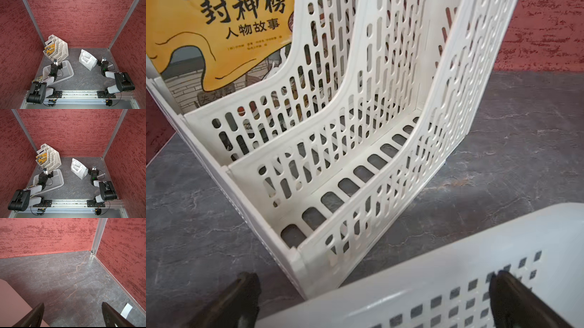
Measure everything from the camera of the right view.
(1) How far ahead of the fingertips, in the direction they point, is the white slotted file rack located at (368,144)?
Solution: 201 millimetres
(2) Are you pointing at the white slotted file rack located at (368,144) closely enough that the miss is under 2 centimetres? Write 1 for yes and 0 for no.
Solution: 0
